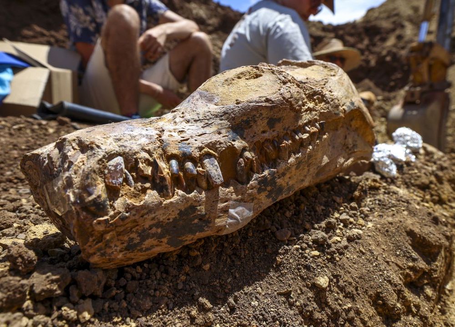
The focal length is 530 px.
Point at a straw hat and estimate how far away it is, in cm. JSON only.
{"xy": [339, 51], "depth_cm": 339.6}
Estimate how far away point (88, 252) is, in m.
1.569
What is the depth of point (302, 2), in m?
2.988
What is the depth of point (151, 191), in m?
1.612
